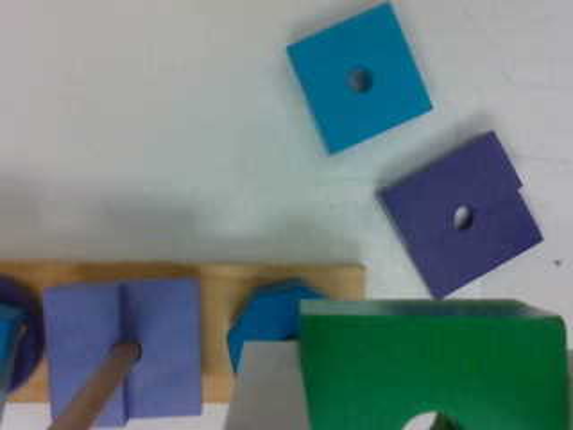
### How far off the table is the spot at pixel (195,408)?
Measured up from the table, the spot at pixel (195,408) is at 5.3 centimetres.

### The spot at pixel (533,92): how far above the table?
Relative to the table, the height of the spot at pixel (533,92) is 0.0 centimetres.

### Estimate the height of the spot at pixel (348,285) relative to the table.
Relative to the table, the height of the spot at pixel (348,285) is 1.9 centimetres.

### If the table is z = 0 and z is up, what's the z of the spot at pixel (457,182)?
Relative to the table, the height of the spot at pixel (457,182) is 1.6 centimetres.

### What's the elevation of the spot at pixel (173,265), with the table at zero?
Measured up from the table, the spot at pixel (173,265) is at 1.6 centimetres.

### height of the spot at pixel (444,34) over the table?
Measured up from the table, the spot at pixel (444,34) is at 0.0 centimetres.

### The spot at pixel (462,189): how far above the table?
Relative to the table, the height of the spot at pixel (462,189) is 1.6 centimetres.

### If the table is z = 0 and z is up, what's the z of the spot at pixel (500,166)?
The spot at pixel (500,166) is 1.7 centimetres above the table.

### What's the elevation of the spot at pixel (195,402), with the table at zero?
Measured up from the table, the spot at pixel (195,402) is at 5.3 centimetres.

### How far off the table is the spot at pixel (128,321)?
Measured up from the table, the spot at pixel (128,321) is at 5.4 centimetres.

